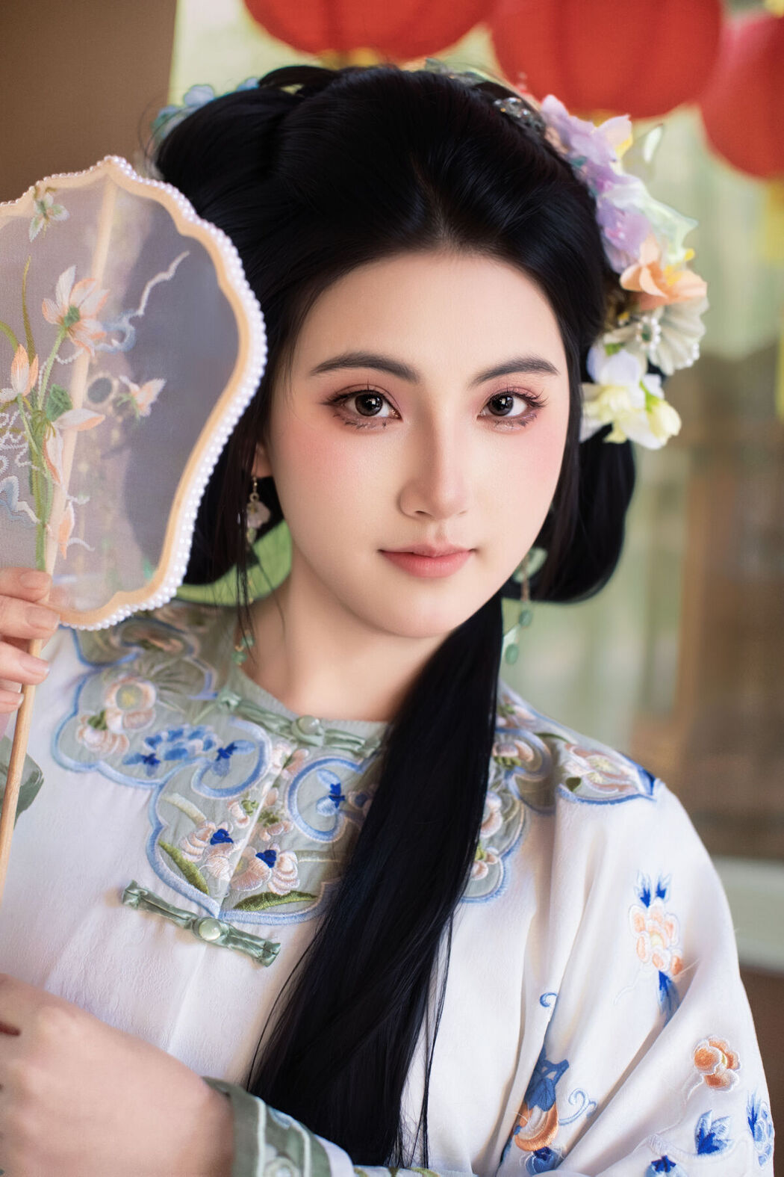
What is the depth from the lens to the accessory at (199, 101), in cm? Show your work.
Edges: (152, 143), (257, 78)
Physical span across the line of sight ≈ 6.6 cm
Apparent span = sqrt((257 - 152)^2 + (143 - 78)^2) = 123 px
Focal length ≈ 1600 px
Depth = focal length * physical span / apparent span = 1600 * 6.6 / 123 = 85.9 cm
